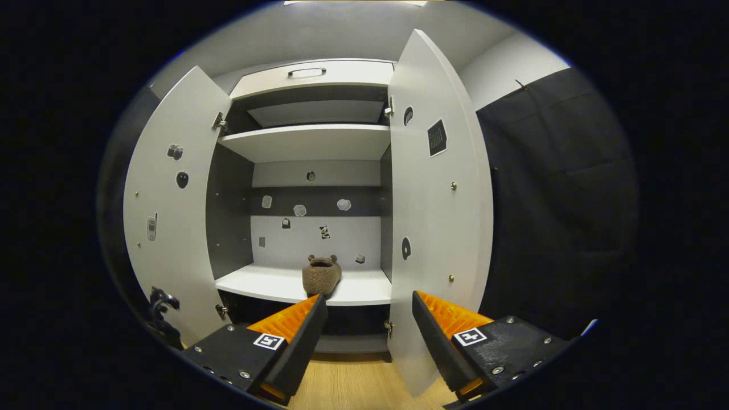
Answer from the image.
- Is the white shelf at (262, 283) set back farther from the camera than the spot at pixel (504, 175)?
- No
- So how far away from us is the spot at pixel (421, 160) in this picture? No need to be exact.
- 9 in
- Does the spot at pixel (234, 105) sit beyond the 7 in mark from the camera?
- Yes
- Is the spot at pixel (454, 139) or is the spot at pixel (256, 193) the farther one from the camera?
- The spot at pixel (256, 193)
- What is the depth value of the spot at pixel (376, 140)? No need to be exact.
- 19 in
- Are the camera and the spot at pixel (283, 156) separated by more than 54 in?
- No
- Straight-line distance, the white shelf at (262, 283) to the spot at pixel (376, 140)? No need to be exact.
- 23 in
